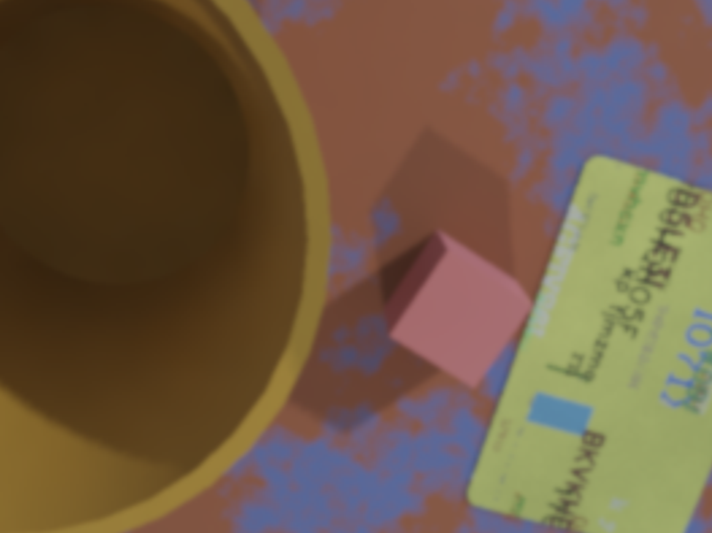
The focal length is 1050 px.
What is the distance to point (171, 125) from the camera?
220 mm

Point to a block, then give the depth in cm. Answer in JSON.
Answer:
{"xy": [456, 309], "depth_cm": 21.2}

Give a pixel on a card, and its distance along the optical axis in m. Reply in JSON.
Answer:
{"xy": [634, 355], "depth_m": 0.237}

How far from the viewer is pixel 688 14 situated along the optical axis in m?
0.22

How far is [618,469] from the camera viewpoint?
0.24 meters

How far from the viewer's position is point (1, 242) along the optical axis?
220mm

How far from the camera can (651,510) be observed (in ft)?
0.81

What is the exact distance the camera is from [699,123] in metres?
0.23

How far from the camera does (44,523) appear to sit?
146mm

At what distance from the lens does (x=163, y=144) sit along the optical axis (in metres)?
0.22
